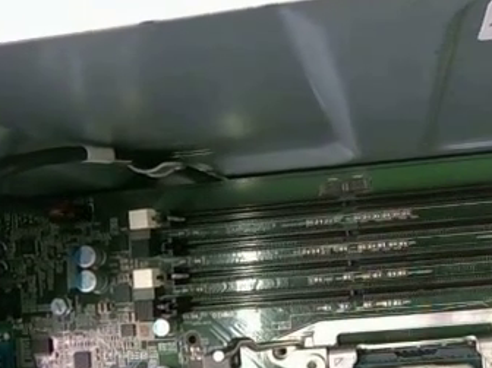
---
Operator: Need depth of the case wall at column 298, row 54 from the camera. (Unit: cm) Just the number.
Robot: 10.7
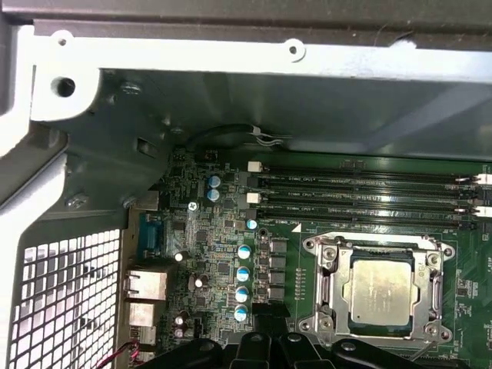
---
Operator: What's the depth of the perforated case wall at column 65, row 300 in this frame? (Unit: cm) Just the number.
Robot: 12.8
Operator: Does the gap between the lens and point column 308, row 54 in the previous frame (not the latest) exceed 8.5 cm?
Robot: yes
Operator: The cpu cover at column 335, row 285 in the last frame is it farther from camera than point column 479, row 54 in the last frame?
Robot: yes
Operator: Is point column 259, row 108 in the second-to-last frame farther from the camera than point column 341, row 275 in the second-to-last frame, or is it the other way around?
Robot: point column 341, row 275 in the second-to-last frame
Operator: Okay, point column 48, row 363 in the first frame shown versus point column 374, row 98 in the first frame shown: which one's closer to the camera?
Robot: point column 374, row 98 in the first frame shown
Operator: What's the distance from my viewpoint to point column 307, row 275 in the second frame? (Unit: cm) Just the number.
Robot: 20.9
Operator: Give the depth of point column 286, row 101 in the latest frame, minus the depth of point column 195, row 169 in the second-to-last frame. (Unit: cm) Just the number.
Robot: -9.2
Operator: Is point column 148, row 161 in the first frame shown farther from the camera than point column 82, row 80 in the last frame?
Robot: yes
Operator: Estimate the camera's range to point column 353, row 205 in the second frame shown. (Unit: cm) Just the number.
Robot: 20.9
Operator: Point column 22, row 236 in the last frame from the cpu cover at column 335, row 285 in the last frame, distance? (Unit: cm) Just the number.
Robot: 17.8
